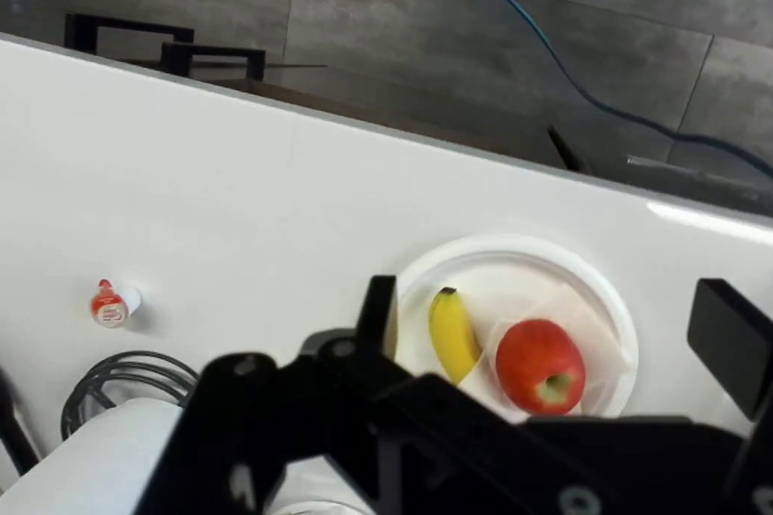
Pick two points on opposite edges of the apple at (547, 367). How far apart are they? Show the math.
True size ≈ 6.9 cm
Edge pixels: (495, 367), (585, 367)
Size in pixels = 585 − 495 = 90 px
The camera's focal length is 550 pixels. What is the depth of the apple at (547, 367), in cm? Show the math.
Distance from the camera = focal length × true size / size in pixels = 550 × 6.9 / 90 = 42.2 cm
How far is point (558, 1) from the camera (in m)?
1.168
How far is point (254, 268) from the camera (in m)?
0.485
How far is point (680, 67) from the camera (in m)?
1.178
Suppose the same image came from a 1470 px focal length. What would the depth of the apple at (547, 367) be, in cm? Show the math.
Distance from the camera = focal length × true size / size in pixels = 1470 × 6.9 / 90 = 112.7 cm
